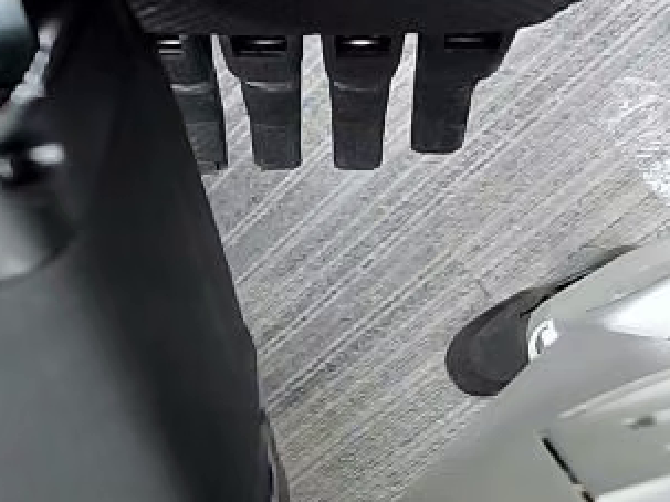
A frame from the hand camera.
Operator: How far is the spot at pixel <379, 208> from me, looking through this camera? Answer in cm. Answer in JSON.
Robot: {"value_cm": 62.8}
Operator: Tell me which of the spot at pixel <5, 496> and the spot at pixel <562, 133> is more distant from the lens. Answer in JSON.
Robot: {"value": "spot at pixel <562, 133>"}
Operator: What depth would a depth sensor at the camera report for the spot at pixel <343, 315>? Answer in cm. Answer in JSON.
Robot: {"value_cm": 64.4}
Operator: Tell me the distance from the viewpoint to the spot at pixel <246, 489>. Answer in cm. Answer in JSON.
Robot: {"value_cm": 7.7}
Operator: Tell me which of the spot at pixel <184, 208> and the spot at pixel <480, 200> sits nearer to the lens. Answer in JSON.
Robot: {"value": "spot at pixel <184, 208>"}
